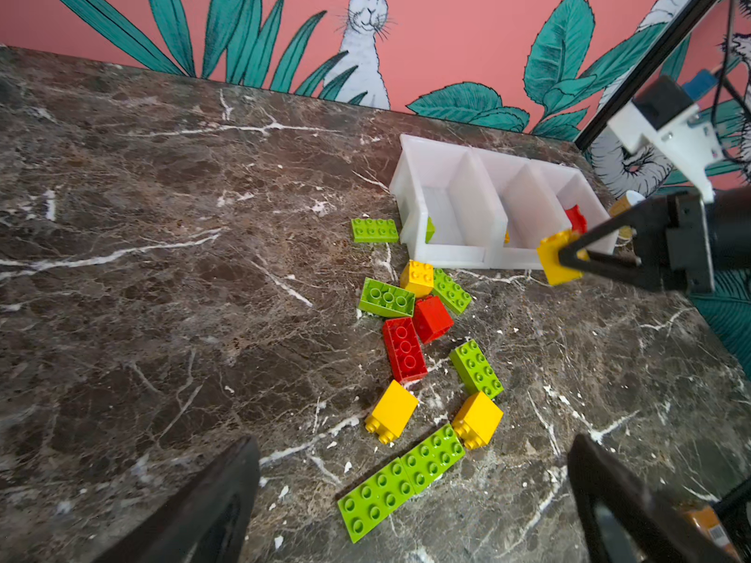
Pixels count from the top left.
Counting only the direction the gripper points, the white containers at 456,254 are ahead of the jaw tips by 32.6 centimetres.
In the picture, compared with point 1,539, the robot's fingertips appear higher.
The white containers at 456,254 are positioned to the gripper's right.
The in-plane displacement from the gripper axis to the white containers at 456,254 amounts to 6.6 centimetres right and 8.3 centimetres down.
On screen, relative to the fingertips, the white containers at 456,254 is higher.
